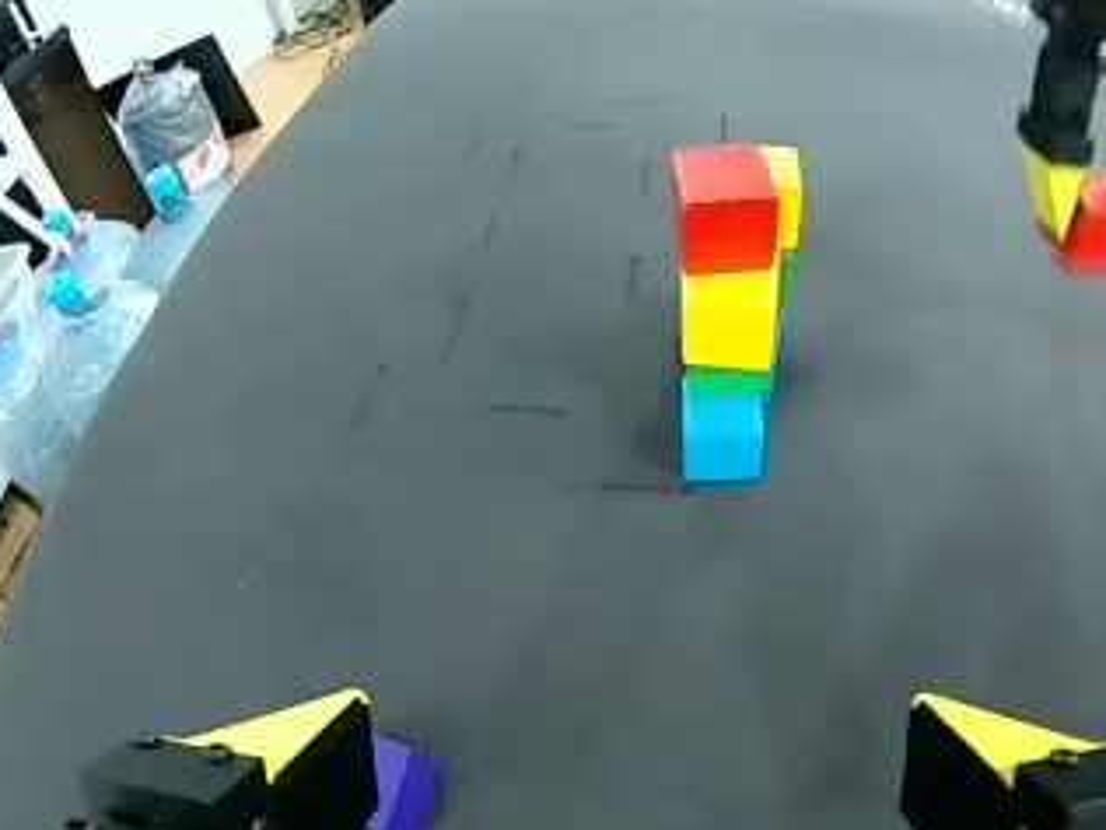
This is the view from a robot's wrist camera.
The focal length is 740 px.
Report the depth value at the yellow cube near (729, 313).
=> 230 mm
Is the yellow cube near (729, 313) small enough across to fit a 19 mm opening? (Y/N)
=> N
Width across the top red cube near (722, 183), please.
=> 30 mm
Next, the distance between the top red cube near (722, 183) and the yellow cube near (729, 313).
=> 41 mm
